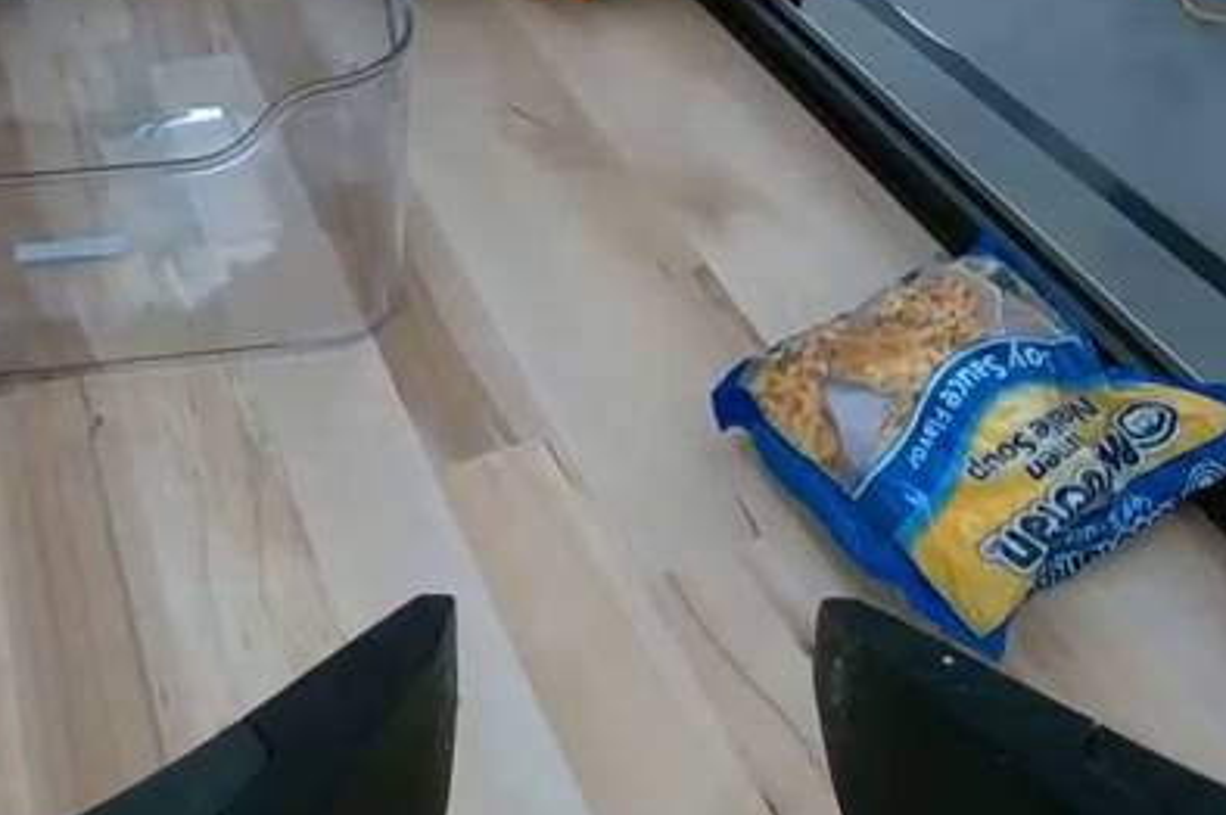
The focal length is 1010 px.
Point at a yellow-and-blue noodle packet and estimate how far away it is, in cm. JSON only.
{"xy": [978, 452], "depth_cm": 30.4}
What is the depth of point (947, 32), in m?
2.687
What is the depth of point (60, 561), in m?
0.309
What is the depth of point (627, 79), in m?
0.497
